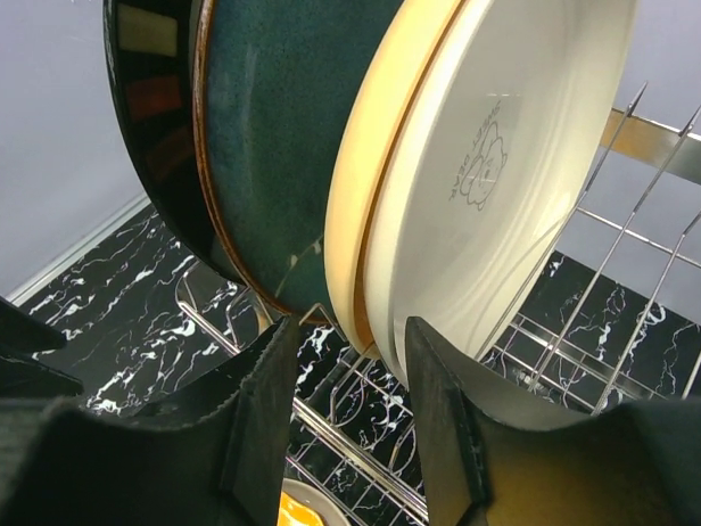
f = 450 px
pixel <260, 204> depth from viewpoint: 158mm.
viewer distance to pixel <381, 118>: 114mm.
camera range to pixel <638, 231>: 525mm.
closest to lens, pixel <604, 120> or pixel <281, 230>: Pixel <281, 230>.
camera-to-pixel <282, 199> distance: 167mm.
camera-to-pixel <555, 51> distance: 197mm.
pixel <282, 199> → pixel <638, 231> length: 516mm.
